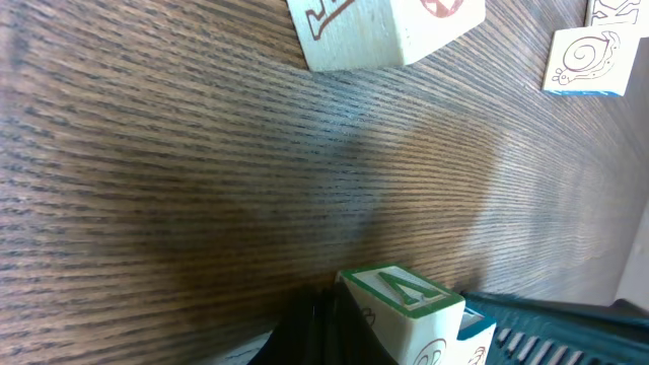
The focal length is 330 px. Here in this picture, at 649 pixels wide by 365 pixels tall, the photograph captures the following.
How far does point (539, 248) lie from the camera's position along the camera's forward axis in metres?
0.243

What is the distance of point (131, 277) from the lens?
6.5 centimetres

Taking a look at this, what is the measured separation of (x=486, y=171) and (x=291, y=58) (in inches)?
4.64

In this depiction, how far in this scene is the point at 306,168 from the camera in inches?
3.43

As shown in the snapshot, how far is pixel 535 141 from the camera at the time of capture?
18.8 cm

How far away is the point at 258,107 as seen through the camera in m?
0.074

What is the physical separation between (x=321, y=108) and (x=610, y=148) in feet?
1.217

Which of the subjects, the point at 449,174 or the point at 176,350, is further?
the point at 449,174

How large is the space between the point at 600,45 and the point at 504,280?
13.9 centimetres

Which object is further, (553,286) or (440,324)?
(553,286)

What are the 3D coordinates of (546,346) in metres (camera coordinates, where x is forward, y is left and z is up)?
(0.140, -0.095, -0.070)

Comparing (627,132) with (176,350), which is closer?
(176,350)

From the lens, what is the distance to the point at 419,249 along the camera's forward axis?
0.132 meters

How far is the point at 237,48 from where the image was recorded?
0.069 meters

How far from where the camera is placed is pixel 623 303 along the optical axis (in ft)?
0.537

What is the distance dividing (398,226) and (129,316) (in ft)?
0.280

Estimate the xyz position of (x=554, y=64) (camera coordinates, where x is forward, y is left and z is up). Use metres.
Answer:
(0.169, -0.119, 0.062)
